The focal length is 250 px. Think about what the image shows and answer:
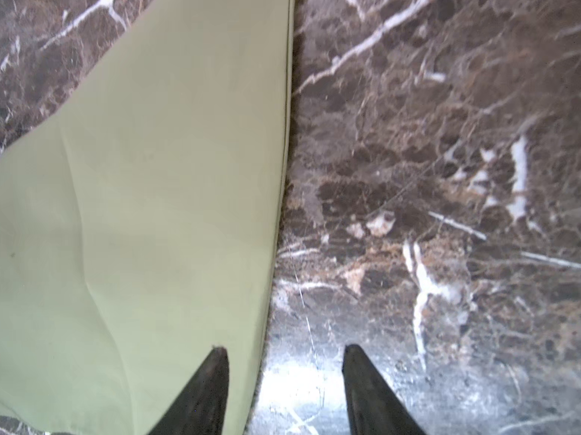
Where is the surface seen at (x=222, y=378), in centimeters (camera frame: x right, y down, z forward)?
(-2.4, 5.2, 8.5)

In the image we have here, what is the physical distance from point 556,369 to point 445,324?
0.052 metres

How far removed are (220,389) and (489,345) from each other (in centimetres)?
14.3

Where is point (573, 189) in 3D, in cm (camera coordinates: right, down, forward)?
(13.8, -1.3, 12.4)

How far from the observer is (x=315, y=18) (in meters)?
0.161

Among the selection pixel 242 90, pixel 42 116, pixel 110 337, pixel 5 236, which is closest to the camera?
pixel 242 90

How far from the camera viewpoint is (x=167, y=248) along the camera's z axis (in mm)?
204

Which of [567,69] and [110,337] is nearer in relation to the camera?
[567,69]

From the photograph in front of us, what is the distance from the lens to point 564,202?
0.125 meters

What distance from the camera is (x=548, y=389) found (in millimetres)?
130

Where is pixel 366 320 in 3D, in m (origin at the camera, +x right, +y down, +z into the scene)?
(0.047, 0.061, 0.157)

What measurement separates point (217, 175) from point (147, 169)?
0.069 m

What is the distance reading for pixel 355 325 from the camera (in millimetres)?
159

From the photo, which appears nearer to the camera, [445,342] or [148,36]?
[445,342]

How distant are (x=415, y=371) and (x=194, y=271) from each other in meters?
0.163

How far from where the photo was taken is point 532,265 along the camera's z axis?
0.427 feet

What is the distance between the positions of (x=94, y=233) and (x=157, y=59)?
0.511 ft

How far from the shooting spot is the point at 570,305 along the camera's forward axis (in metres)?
0.126

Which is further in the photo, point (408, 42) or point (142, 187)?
point (142, 187)

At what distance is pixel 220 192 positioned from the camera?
187 millimetres

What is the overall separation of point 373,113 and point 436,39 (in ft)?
0.157

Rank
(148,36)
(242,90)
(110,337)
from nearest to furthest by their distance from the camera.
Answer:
(242,90) < (148,36) < (110,337)

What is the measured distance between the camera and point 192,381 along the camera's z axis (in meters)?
0.073
